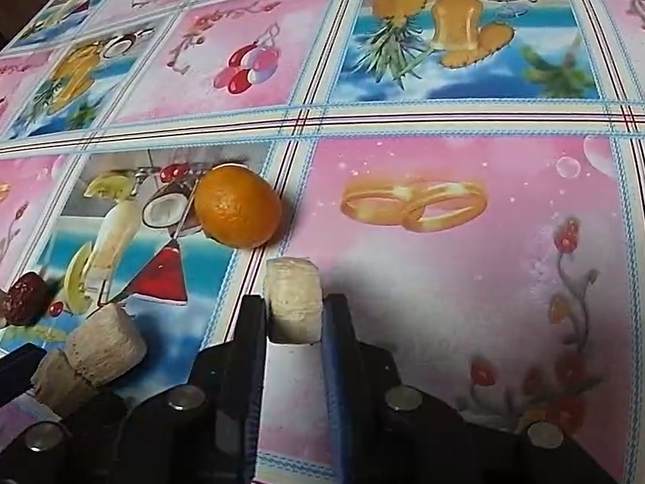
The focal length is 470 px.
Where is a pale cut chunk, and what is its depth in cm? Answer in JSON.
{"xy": [292, 299], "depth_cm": 12.0}
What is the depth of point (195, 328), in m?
0.165
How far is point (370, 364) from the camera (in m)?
0.092
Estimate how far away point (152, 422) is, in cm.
7.1
